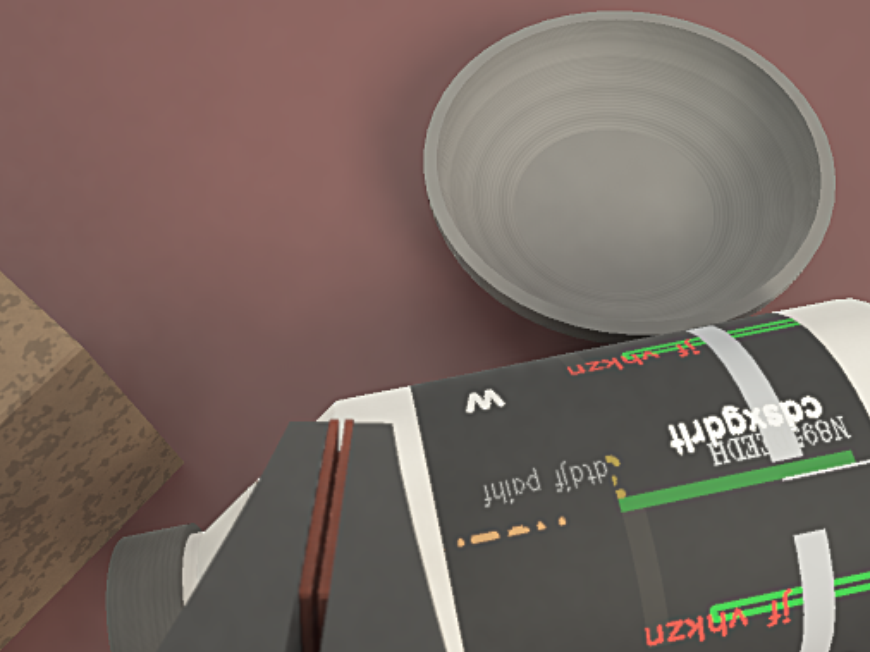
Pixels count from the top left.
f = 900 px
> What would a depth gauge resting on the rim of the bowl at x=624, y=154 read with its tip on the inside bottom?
2.3 cm
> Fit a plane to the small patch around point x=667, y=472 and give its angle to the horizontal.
6 degrees
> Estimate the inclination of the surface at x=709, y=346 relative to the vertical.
51 degrees
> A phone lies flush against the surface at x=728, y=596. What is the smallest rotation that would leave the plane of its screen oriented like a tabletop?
40 degrees
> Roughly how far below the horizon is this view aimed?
63 degrees
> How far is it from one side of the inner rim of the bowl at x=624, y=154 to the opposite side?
9.5 cm
